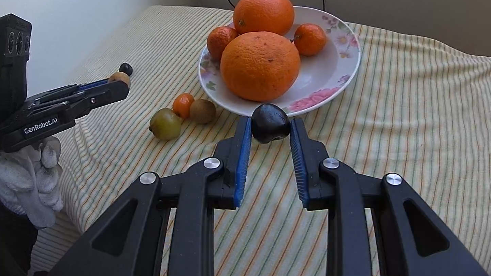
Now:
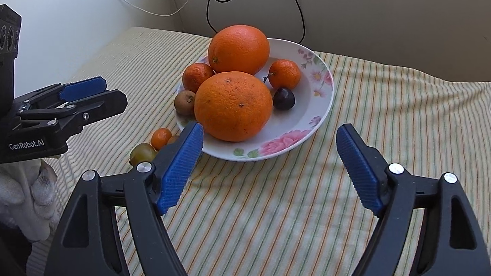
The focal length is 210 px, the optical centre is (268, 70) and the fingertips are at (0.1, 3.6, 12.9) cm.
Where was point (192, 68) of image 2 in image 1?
[217, 31]
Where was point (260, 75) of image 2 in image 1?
[286, 37]
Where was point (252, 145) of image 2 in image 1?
[281, 103]
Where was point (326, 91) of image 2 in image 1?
[352, 52]
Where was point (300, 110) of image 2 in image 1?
[327, 70]
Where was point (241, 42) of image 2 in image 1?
[267, 4]
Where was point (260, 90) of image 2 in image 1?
[289, 47]
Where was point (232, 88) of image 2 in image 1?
[261, 44]
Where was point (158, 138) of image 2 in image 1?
[180, 103]
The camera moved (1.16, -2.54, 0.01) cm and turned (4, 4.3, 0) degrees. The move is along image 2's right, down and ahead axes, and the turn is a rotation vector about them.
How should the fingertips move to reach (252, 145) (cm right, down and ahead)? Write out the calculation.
Match in image 1: (281, 103)
Lens distortion: too large to triangulate
Estimated depth ≈ 18.1 cm
Right of the camera ≈ -1.4 cm
Down from the camera ≈ 6.7 cm
From the fingertips = (right, down, depth) − fingertips = (-1.4, 6.7, 18.1) − (0.1, 3.6, 12.9) = (-1.5, 3.1, 5.2) cm
Between the fingers? no
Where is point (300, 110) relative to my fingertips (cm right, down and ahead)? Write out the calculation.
Match in image 1: (327, 70)
Lens distortion: small
Corrected for the turn = (327, 70) rotated by (-4, -4.3, 0) degrees = (310, 85)
Parallax in y = 85 − 110 = -25 px
Pixels from centre = 85 − 70 = 15 px
Depth = (focal length × move down − pixels from centre × move ahead) ÷ parallax = (210 × (-2.54) − 15 × 0.01) ÷ (-25) = (-533.4 − 0.15) ÷ (-25) = -533.55 ÷ (-25) = 21.3 cm
Right of the camera = (x − centre x) × depth ÷ focal length = (300 − 268) × 21.3 ÷ 210 = 3.2 cm
Down from the camera = (y − centre y) × depth ÷ focal length = (110 − 70) × 21.3 ÷ 210 = 4.1 cm
From the fingertips = (right, down, depth) − fingertips = (3.2, 4.1, 21.3) − (0.1, 3.6, 12.9) = (3.1, 0.5, 8.4) cm
Between the fingers? no
